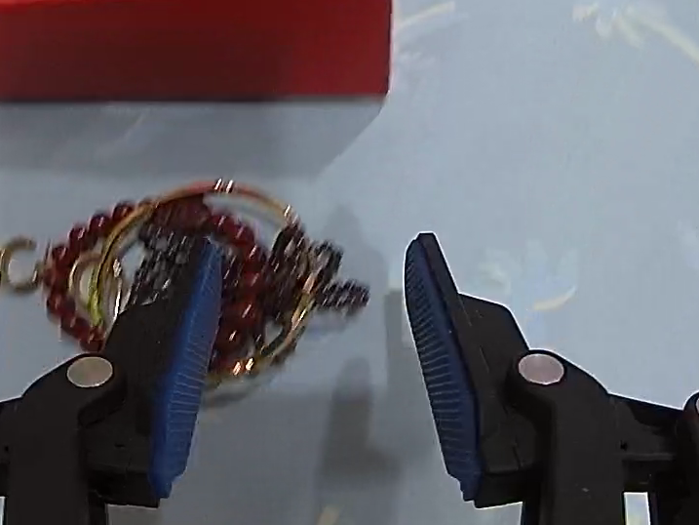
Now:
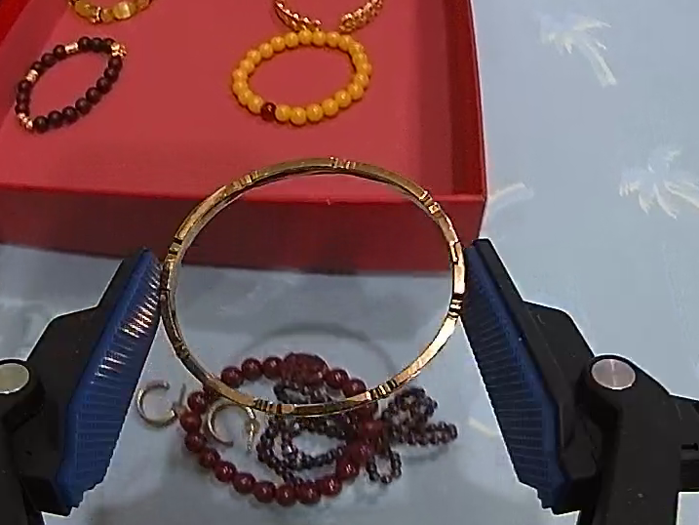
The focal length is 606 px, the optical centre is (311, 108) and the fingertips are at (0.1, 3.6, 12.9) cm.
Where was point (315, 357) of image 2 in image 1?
[196, 197]
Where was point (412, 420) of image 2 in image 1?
[311, 276]
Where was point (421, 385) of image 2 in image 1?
[326, 237]
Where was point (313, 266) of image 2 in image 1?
[201, 92]
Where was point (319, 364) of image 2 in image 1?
[200, 206]
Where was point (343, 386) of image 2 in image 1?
[227, 234]
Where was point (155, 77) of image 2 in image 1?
out of view
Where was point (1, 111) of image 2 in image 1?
out of view
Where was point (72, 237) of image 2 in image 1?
out of view
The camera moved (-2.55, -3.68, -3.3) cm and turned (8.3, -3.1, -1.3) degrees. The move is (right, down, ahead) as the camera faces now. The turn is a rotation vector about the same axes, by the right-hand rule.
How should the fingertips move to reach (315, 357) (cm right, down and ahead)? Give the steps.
Same point in image 1: (196, 197)
Lens distortion: significant, but it mostly cancels in the depth
With the camera's turn undone = (196, 197) rotated by (-8.3, 3.1, 1.3) degrees = (224, 286)
Parallax in x = 224 - 315 = -91 px
Pixels from centre = 224 - 311 = -87 px
Depth = (focal length * move right - pixels from centre * move ahead) / parallax = (606 * (-2.55) - (-87) * (-3.3)) / (-91) = (-1545.3 - 287.1) / (-91) = -1832.4 / (-91) = 20.1 cm
Right of the camera: about 0.2 cm
Down from the camera: about 8.8 cm
From the fingertips = (right, down, depth) - fingertips = (0.2, 8.8, 20.1) - (0.1, 3.6, 12.9) = (0.1, 5.2, 7.2) cm
Would closing now pinch that exact spot? no
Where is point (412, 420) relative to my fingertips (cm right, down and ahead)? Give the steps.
Same point in image 1: (311, 276)
Lens distortion: too large to triangulate
Estimated depth: about 17.6 cm
Right of the camera: about 3.3 cm
Down from the camera: about 10.1 cm
From the fingertips = (right, down, depth) - fingertips = (3.3, 10.1, 17.6) - (0.1, 3.6, 12.9) = (3.2, 6.5, 4.7) cm
Would closing now pinch that exact spot? no
